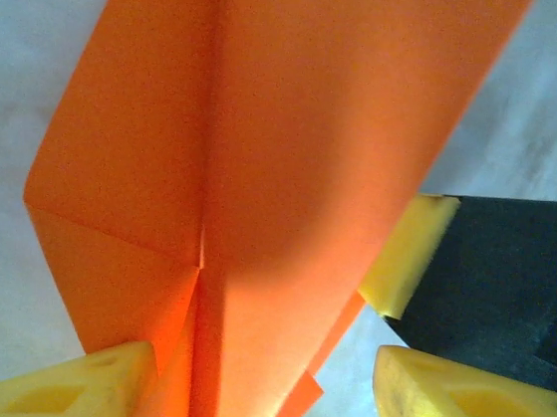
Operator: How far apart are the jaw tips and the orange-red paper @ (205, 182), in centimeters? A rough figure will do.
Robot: 5
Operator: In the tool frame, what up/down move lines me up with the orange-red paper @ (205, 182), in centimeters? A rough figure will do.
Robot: 4 up
